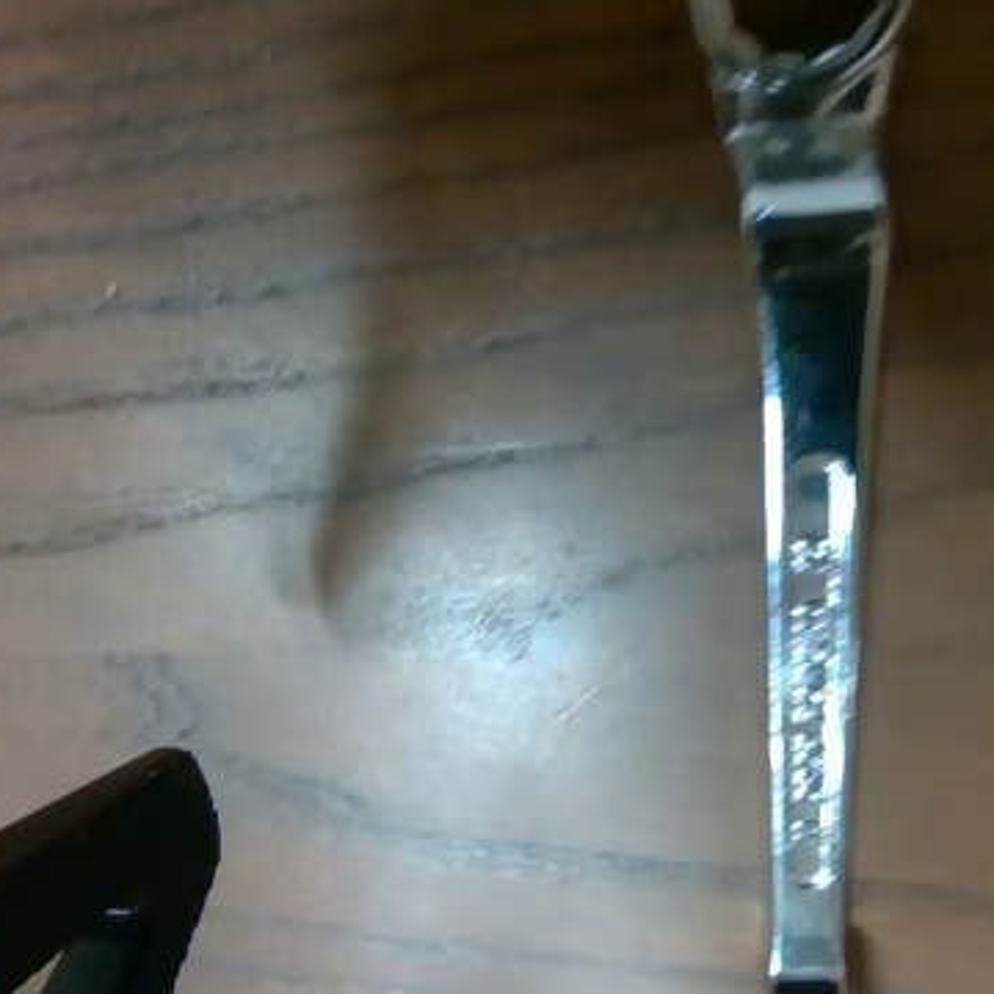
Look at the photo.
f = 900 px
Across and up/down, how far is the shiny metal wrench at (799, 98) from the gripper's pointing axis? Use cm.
right 1.6 cm; up 7.0 cm

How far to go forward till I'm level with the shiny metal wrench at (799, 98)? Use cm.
1.1 cm

